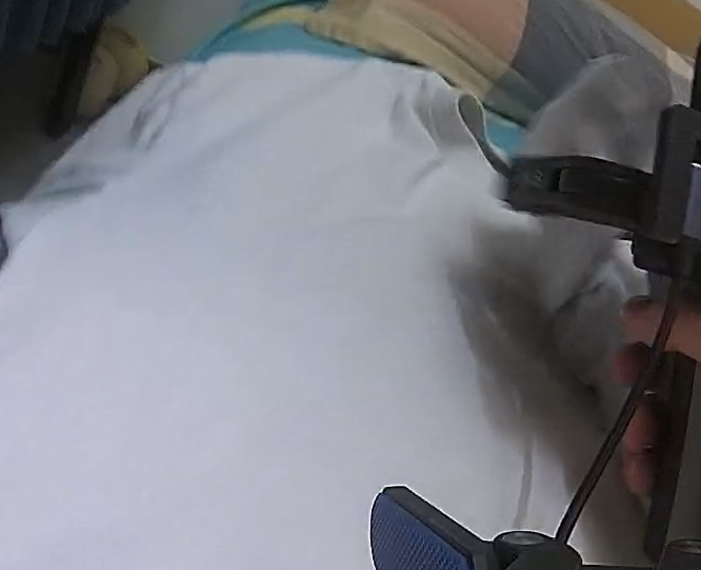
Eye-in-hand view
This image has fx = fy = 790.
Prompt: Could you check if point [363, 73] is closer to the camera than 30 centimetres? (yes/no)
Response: no

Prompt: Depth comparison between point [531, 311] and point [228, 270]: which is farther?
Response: point [531, 311]

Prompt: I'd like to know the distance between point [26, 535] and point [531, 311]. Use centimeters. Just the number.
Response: 27.5

